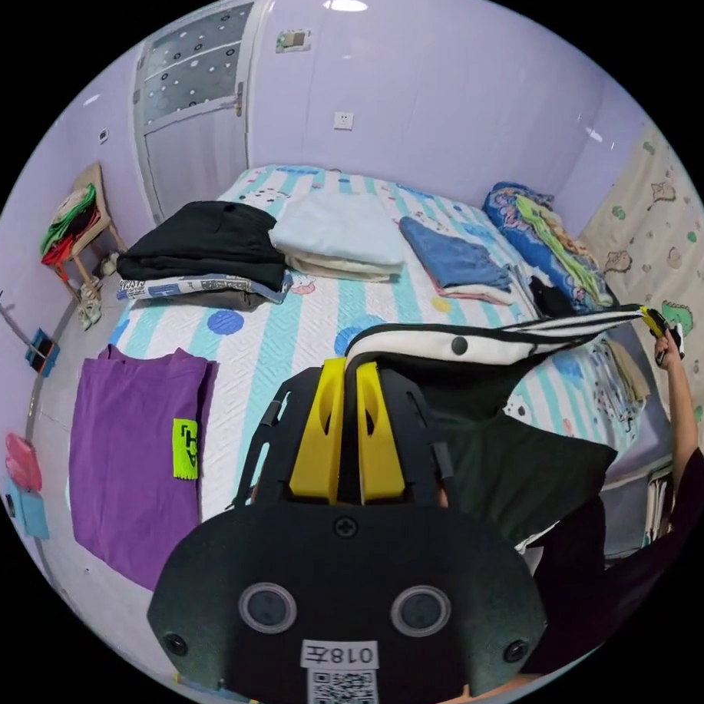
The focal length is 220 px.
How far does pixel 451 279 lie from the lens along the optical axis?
587 millimetres

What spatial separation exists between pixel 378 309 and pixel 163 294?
0.512 m

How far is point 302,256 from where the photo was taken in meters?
0.491

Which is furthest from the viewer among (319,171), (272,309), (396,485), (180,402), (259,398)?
(319,171)

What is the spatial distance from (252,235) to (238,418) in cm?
40.8

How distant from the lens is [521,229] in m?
1.000

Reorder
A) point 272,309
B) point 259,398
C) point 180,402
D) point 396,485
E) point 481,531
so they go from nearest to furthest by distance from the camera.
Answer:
point 481,531 → point 396,485 → point 180,402 → point 259,398 → point 272,309

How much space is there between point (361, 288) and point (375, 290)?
3.8 centimetres

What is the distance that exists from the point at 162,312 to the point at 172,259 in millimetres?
128

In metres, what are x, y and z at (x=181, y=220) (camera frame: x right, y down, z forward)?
(-0.463, -0.364, 0.414)

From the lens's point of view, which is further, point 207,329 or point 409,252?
point 409,252

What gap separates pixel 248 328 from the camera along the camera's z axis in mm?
422

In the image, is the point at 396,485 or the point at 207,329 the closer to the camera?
the point at 396,485

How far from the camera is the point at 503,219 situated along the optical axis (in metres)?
1.099

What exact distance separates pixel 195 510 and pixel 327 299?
0.493m

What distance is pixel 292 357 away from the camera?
40.9 cm

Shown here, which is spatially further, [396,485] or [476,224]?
[476,224]

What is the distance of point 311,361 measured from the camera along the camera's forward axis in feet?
1.359

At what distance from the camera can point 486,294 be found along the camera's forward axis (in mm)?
627

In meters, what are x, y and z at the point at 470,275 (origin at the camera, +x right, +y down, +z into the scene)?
(0.378, -0.248, 0.609)

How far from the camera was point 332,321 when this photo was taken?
481 millimetres

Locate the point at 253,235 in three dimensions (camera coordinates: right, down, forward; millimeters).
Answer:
(-233, -279, 442)

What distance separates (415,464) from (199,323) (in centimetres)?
49.8
